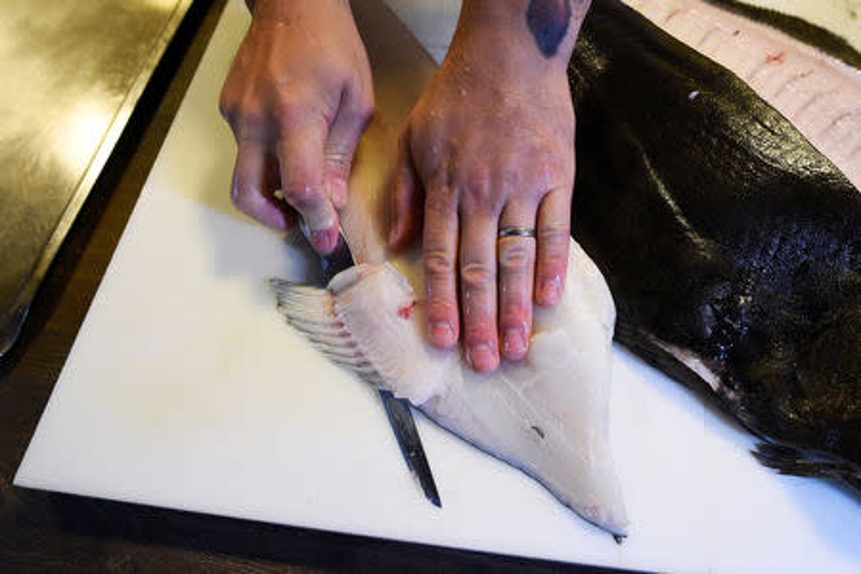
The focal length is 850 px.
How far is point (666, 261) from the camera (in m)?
0.470
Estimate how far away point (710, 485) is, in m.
0.467
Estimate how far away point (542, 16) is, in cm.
46.2
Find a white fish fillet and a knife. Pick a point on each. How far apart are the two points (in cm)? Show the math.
White fish fillet: pixel (494, 404), depth: about 45.2 cm
Knife: pixel (389, 398), depth: about 47.3 cm
Offset in the image plane: about 5.7 cm
Depth offset = 47.3 - 45.2 = 2.1 cm
Distance = sqrt(offset in the image plane^2 + depth offset^2) = sqrt(5.7^2 + 2.1^2) = 6.1 cm
